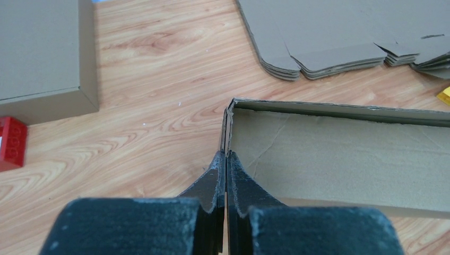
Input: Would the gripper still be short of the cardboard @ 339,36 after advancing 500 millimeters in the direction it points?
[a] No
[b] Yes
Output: [a] No
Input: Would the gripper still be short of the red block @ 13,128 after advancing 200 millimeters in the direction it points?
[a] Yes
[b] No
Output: [b] No
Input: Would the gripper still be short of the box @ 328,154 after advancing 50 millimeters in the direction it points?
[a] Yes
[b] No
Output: [b] No
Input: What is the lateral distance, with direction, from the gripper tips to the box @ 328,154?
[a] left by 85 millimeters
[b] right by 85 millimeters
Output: [b] right by 85 millimeters
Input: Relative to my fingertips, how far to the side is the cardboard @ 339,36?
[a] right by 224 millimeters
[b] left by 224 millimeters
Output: [a] right by 224 millimeters
